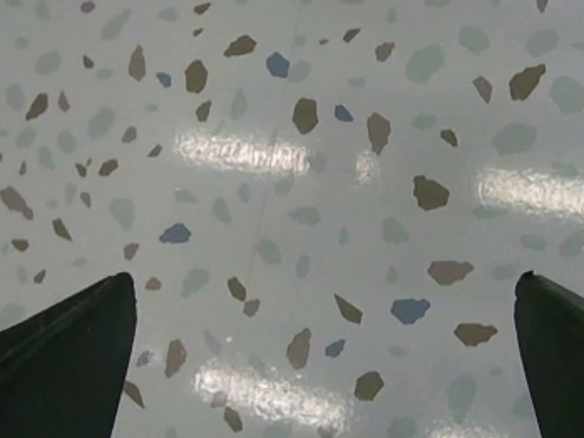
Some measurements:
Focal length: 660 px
1. whats closer to the camera the point at (419, 52) or the point at (163, 132)
Closer: the point at (419, 52)
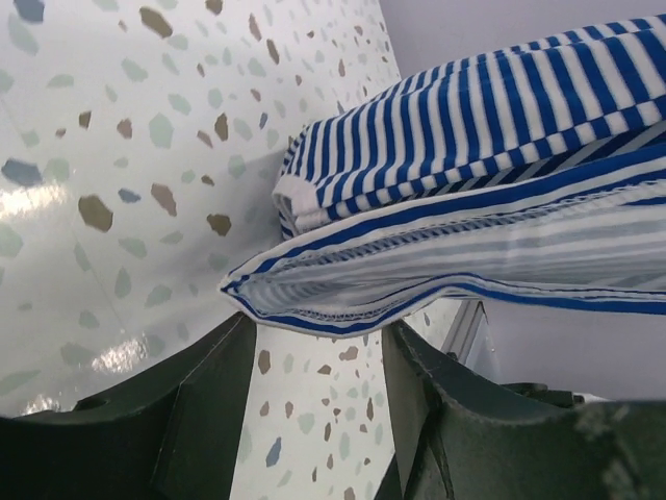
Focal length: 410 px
2. whats closer to the camera the point at (425, 147) or the point at (639, 69)
Closer: the point at (639, 69)
